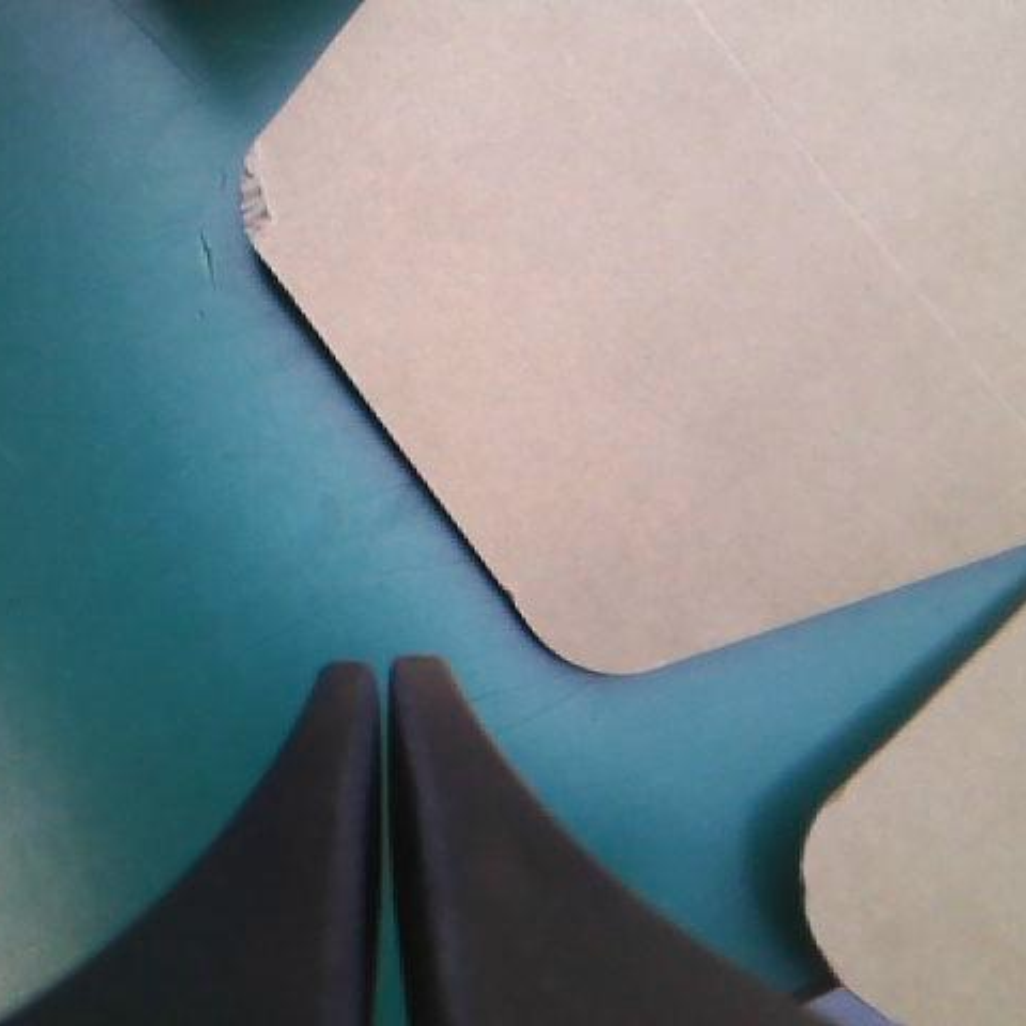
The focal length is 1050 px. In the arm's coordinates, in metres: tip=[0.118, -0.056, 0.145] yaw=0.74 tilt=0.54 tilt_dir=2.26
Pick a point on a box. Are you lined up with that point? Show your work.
Box: pixel (661, 323)
Where the gripper would land: (374, 704)
Gap right in the image ≈ 0.059 m
Gap up in the image ≈ 0.072 m
Image right, in the arm's axes = (cos(yaw), sin(yaw)) = (cos(0.74), sin(0.74)) = (0.738, 0.674)
Image up, in the arm's axes = (-sin(yaw), cos(yaw)) = (-0.674, 0.738)
Move = gap right · image right + gap up · image up = 0.059 · (0.738, 0.674) + 0.072 · (-0.674, 0.738) = (-0.005, 0.093) m
Goal = tip + move = (0.118, -0.056) + (-0.005, 0.093) = (0.113, 0.037) m
Distance to move = √((-0.005)² + 0.093²) = 0.093 m
Lined up (within 0.02 m)? 0.093 ≥ 0.02, so no
